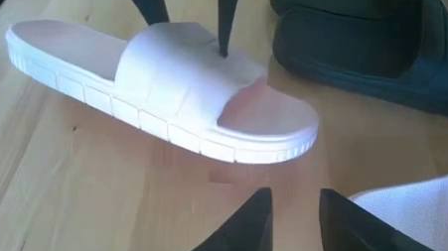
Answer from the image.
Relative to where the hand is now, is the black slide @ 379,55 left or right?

right

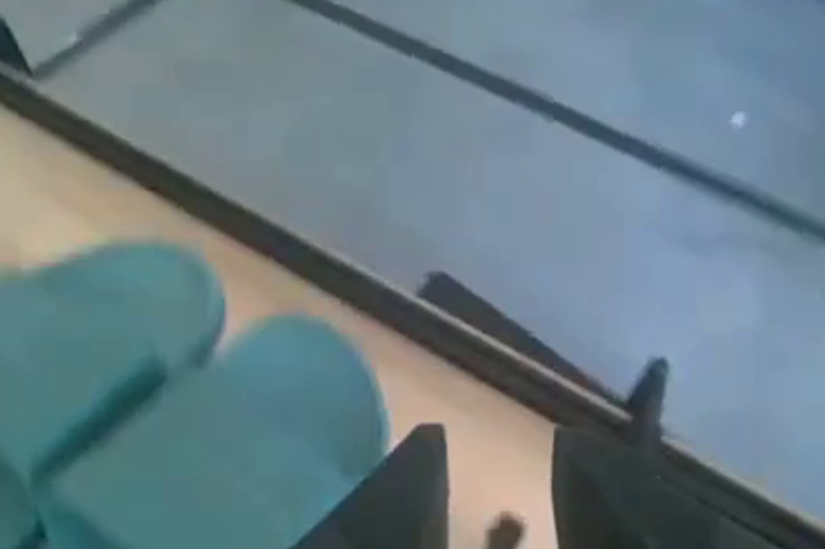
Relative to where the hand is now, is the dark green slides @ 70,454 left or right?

left

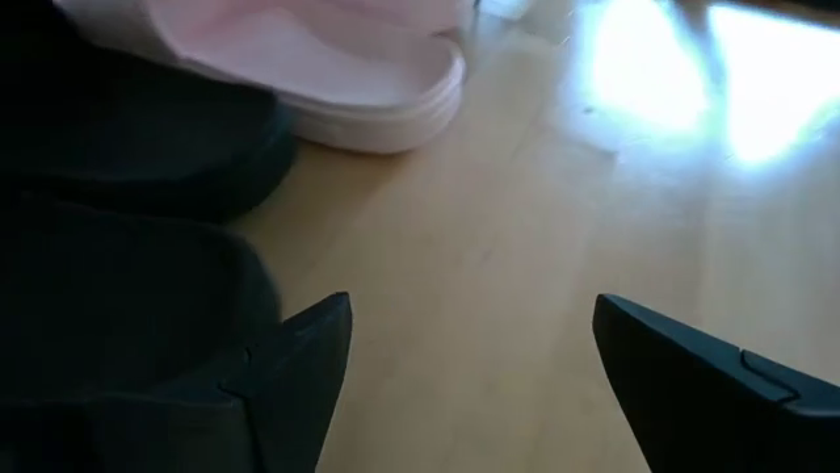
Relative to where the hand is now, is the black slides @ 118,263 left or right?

left

